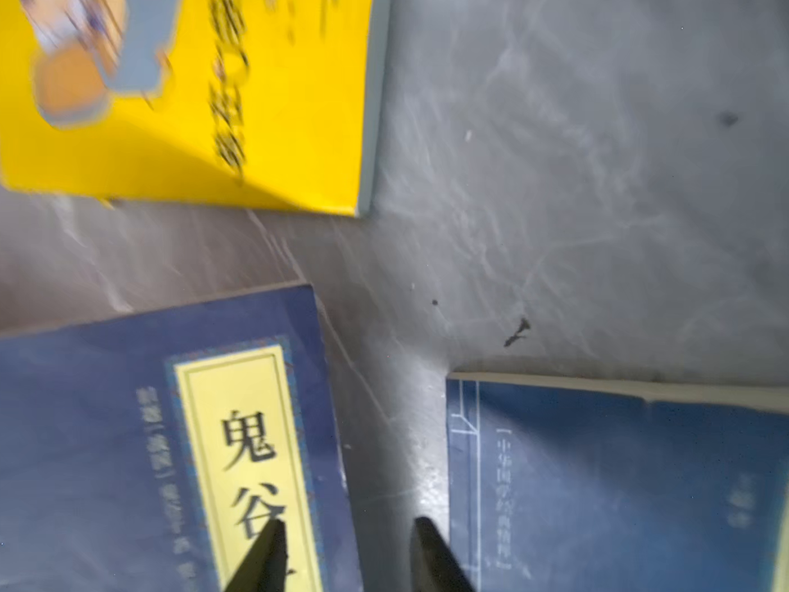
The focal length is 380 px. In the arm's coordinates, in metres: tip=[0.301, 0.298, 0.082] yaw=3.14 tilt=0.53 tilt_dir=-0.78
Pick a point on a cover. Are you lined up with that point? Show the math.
Cover: pixel (58, 478)
Where the gripper would land: (404, 438)
Offset right in the picture ~ -0.077 m
Offset up in the picture ~ 0.009 m (measured in the arm's xy plane; from this camera angle, the point appears below the landing spot)
Picture right, in the arm's axes = (cos(yaw), sin(yaw)) = (cos(3.14), sin(3.14)) = (-1.000, 0.002)
Picture up, in the arm's axes = (-sin(yaw), cos(yaw)) = (-0.002, -1.000)
Move = offset right * picture right + offset up * picture up = -0.077 * (-1.000, 0.002) + 0.009 * (-0.002, -1.000) = (0.077, -0.009) m
Target = tip + move = (0.301, 0.298) + (0.077, -0.009) = (0.378, 0.289) m
Length of the move = sqrt(0.077**2 + (-0.009)**2) = 0.078 m
Lined up (within 0.02 m)? 0.078 >= 0.02, so no
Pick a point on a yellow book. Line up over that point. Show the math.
Yellow book: pixel (197, 98)
Where the gripper would land: (404, 438)
Offset right in the picture ~ -0.082 m
Offset up in the picture ~ 0.128 m
Picture right, in the arm's axes = (cos(yaw), sin(yaw)) = (cos(3.14), sin(3.14)) = (-1.000, 0.002)
Picture up, in the arm's axes = (-sin(yaw), cos(yaw)) = (-0.002, -1.000)
Move = offset right * picture right + offset up * picture up = -0.082 * (-1.000, 0.002) + 0.128 * (-0.002, -1.000) = (0.082, -0.128) m
Target = tip + move = (0.301, 0.298) + (0.082, -0.128) = (0.383, 0.170) m
Length of the move = sqrt(0.082**2 + (-0.128)**2) = 0.152 m
Lined up before the move (within 0.02 m)? 0.152 >= 0.02, so no
